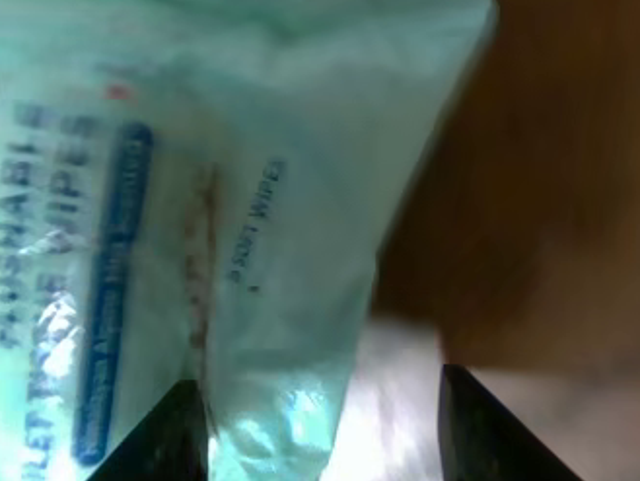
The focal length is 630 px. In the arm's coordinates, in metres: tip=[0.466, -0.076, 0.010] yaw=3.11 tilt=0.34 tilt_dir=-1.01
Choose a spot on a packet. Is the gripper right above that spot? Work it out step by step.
Packet: at (160, 106)
Spot straight below the gripper: (307, 417)
Offset right in the picture ≈ -0.021 m
Offset up in the picture ≈ 0.048 m
Picture right, in the arm's axes = (cos(yaw), sin(yaw)) = (cos(3.11), sin(3.11)) = (-1.000, 0.032)
Picture up, in the arm's axes = (-sin(yaw), cos(yaw)) = (-0.032, -1.000)
Move = offset right × picture right + offset up × picture up = -0.021 × (-1.000, 0.032) + 0.048 × (-0.032, -1.000) = (0.019, -0.049) m
Target = tip + move = (0.466, -0.076) + (0.019, -0.049) = (0.485, -0.125) m
Distance to move = √(0.019² + (-0.049)²) = 0.053 m
Lined up (within 0.02 m)? 0.053 ≥ 0.02, so no
